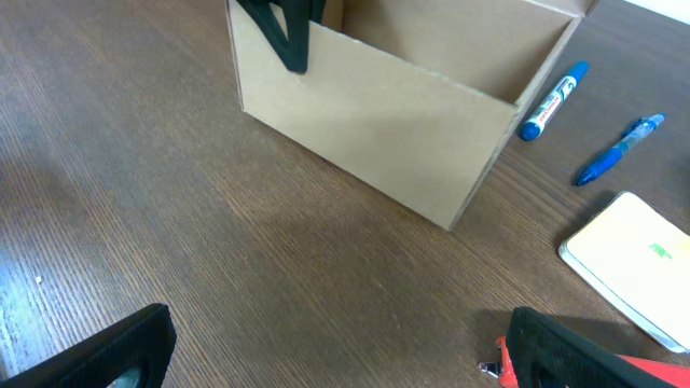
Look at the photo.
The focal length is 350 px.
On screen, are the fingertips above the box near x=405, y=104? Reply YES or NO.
NO
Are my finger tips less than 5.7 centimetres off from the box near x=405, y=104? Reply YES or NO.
NO
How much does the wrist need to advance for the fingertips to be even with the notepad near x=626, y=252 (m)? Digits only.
0.117
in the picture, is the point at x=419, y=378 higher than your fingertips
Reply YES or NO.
NO
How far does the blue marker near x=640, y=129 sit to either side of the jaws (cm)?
right: 26.0
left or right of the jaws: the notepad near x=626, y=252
right
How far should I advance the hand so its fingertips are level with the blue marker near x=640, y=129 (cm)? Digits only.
22.9
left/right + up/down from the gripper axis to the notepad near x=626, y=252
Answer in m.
right: 0.183, down: 0.056
